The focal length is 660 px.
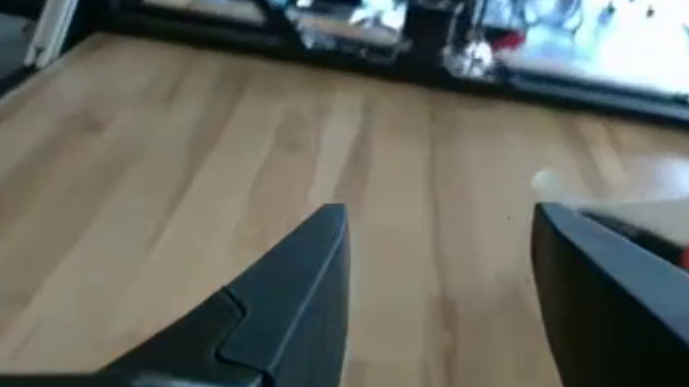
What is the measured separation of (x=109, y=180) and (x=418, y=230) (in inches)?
8.91

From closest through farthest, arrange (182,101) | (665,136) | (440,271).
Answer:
(440,271) < (182,101) < (665,136)

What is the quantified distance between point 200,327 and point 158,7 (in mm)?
769

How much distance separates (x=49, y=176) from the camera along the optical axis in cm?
48.4

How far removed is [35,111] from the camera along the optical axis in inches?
21.97

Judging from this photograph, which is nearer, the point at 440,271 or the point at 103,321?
the point at 103,321

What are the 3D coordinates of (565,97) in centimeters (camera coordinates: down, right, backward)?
(-10.9, 25.1, -72.5)

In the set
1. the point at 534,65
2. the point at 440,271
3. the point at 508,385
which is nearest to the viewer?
the point at 508,385

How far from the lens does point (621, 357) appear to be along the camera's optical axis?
8.2cm

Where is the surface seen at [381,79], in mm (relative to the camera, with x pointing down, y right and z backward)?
(-128, 42, -728)

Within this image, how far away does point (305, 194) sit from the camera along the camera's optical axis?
509mm

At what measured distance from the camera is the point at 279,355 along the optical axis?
0.211 ft

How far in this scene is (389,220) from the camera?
1.620 ft

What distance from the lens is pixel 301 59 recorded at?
726 millimetres

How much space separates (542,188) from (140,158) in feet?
1.011

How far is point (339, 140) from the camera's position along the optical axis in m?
0.591

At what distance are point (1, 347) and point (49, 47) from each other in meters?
0.382

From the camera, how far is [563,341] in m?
0.104

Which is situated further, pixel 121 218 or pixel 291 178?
pixel 291 178

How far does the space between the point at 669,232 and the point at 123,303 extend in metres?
0.390

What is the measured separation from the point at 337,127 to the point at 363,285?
219mm

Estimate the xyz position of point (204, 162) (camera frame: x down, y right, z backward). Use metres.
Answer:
(-0.026, -0.109, -0.528)

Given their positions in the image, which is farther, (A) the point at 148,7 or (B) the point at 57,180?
(A) the point at 148,7
